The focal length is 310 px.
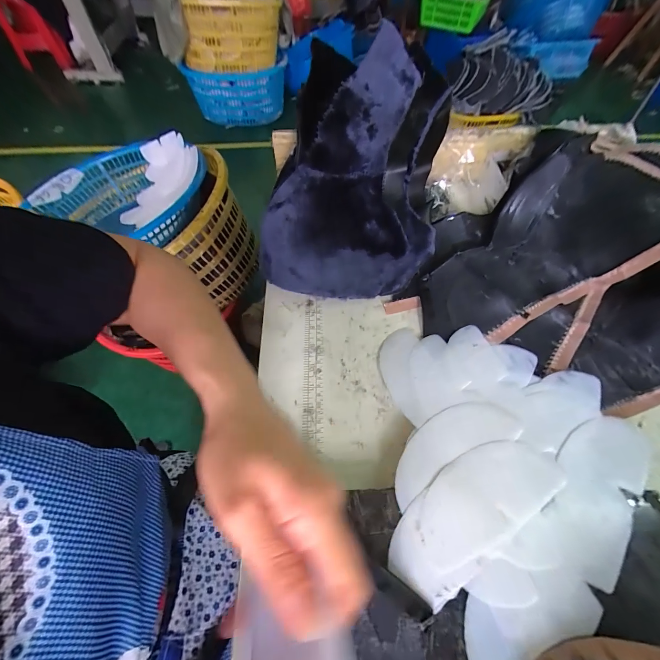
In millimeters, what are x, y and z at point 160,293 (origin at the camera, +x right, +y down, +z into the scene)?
(-153, -33, 278)

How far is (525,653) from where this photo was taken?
0.738ft

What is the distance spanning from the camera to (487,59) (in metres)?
1.302

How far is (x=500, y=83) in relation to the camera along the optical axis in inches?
53.60

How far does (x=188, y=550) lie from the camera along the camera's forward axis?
1.042ft

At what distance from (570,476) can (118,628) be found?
38.0cm

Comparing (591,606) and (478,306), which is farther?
(478,306)

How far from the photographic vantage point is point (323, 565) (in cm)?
14.3

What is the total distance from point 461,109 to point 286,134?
4.558ft

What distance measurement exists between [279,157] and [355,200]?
186mm

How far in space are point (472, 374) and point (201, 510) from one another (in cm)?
34.0

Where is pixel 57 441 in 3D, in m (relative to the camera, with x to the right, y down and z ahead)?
(-0.167, 0.068, 0.189)

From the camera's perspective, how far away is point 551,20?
4.572 ft

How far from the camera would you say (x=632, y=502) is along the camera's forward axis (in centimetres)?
27.4

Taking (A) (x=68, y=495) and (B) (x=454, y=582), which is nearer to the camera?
(A) (x=68, y=495)

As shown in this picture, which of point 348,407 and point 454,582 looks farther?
point 348,407

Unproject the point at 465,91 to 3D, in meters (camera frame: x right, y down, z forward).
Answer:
(0.612, -1.079, 1.396)

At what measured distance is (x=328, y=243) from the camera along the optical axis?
39.7cm

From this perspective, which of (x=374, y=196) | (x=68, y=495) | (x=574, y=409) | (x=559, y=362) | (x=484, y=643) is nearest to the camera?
(x=68, y=495)

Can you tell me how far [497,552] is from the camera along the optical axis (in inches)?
9.87

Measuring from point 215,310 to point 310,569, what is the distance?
215 mm

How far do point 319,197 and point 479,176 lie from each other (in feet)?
0.950

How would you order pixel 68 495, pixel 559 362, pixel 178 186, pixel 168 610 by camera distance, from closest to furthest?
pixel 68 495 < pixel 168 610 < pixel 559 362 < pixel 178 186
